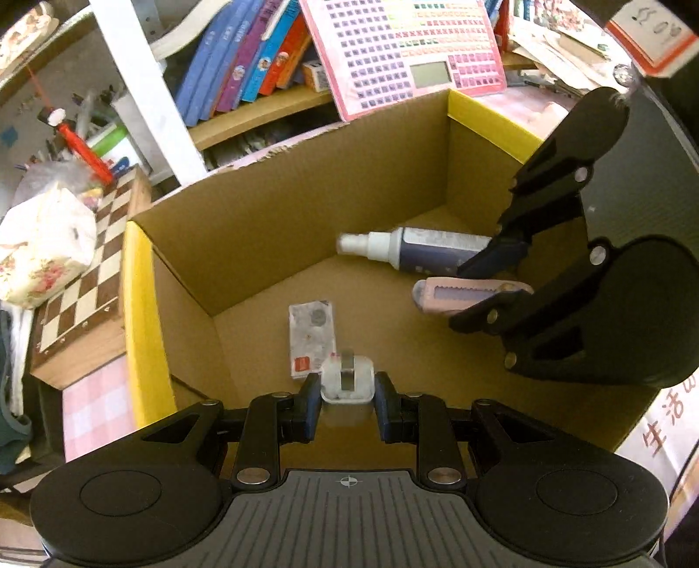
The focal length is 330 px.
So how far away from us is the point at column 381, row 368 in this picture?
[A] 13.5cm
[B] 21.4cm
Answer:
B
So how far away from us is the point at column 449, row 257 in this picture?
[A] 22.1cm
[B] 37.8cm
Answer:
A
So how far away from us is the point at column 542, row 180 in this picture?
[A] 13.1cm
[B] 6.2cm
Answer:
A
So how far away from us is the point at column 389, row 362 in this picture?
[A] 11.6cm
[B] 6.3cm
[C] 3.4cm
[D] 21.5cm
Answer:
D
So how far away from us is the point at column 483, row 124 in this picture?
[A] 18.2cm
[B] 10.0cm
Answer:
A
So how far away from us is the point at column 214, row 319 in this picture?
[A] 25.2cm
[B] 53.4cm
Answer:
A
